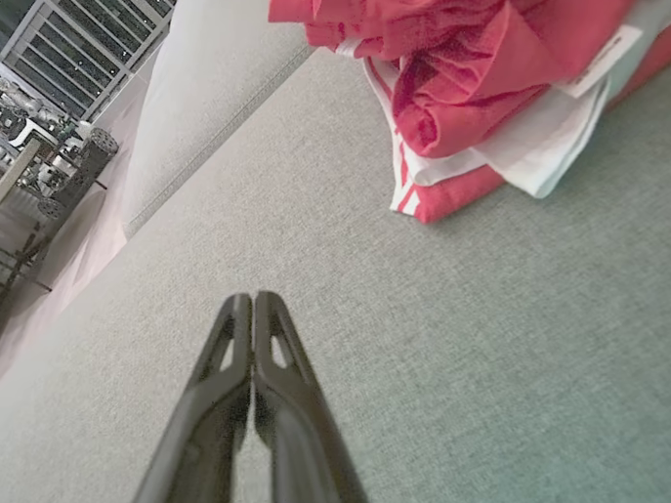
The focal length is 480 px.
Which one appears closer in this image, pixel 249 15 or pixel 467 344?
pixel 467 344

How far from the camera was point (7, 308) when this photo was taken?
2541 mm

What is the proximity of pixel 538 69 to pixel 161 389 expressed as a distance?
23.8 centimetres

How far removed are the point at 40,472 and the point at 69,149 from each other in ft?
10.076

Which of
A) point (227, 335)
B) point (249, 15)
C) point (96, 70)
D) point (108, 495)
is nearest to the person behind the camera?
point (227, 335)

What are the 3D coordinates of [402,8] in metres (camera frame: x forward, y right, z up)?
(0.187, 0.024, 0.090)

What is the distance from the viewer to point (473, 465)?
0.158 metres

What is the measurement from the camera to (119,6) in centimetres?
362.4

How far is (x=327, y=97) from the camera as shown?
335 millimetres

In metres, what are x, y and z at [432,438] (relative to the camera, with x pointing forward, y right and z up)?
(0.169, 0.032, -0.063)

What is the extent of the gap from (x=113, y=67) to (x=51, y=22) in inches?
22.76

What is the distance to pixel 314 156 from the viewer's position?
30.0 centimetres

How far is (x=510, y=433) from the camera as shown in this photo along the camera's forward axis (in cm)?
15.7

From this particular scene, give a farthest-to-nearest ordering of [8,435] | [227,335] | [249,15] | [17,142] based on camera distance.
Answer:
[17,142]
[249,15]
[8,435]
[227,335]

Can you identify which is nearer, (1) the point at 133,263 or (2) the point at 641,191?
(2) the point at 641,191

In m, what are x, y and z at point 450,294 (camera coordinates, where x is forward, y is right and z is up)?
(0.191, 0.042, -0.016)

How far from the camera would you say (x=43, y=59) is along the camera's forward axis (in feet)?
12.177

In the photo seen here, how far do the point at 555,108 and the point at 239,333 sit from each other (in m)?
0.155

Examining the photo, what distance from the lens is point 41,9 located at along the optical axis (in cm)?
350.1

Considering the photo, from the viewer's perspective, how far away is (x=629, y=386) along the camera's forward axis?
0.147 meters

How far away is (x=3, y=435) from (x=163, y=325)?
257 mm

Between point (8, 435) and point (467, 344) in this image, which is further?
point (8, 435)

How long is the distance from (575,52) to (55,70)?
461.1 centimetres
